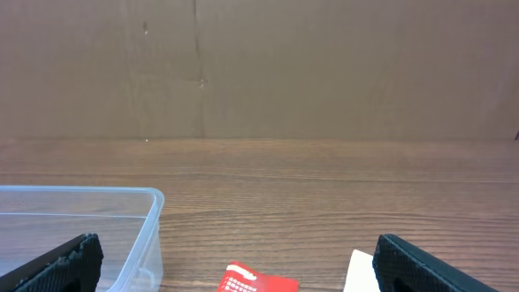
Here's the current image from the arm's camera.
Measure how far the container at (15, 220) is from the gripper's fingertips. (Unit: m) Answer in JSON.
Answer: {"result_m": 0.328}
